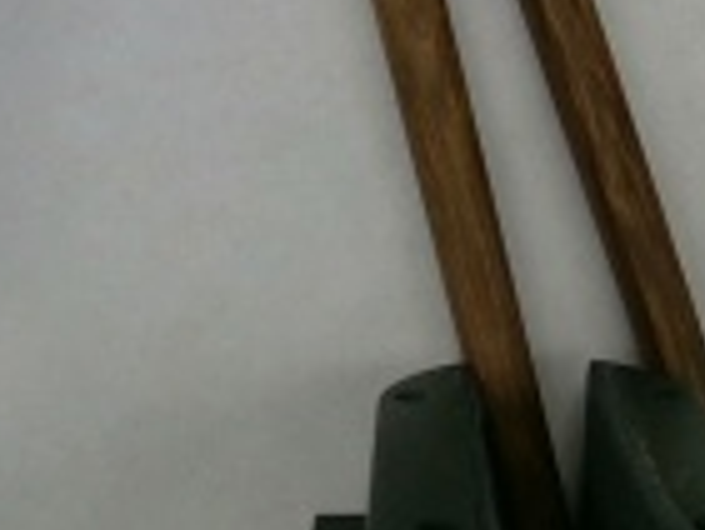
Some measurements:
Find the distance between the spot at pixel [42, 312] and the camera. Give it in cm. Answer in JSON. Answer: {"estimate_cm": 11.2}
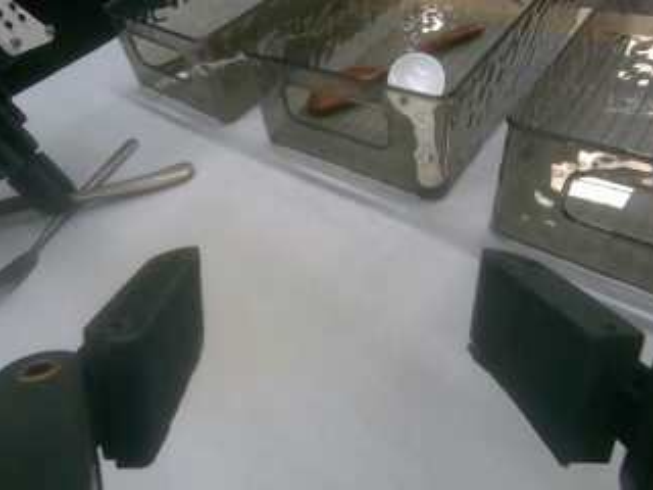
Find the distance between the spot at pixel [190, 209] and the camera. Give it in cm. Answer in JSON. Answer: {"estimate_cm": 31.9}
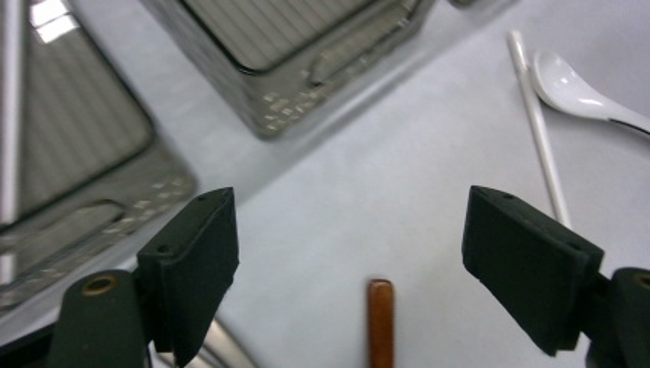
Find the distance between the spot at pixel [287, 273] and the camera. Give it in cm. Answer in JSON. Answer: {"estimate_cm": 19.4}
